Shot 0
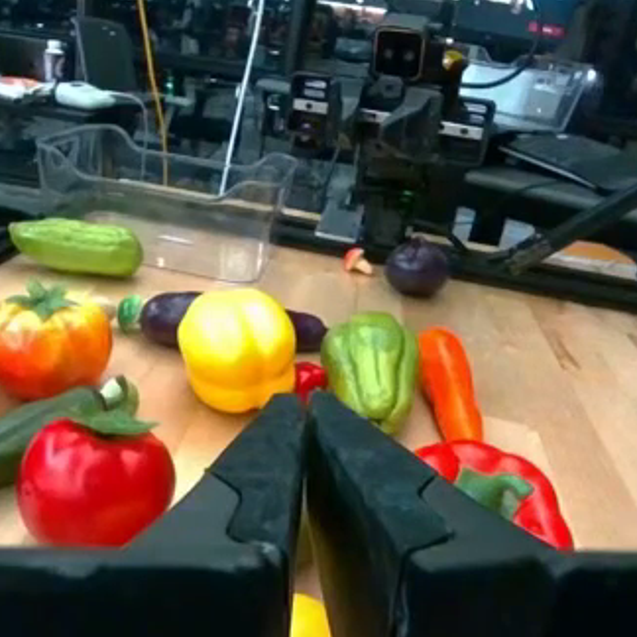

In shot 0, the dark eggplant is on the right.
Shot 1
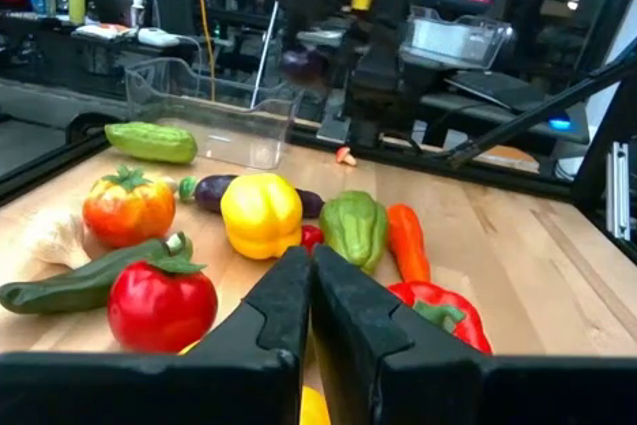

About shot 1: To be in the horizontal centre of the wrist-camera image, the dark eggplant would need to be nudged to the right.
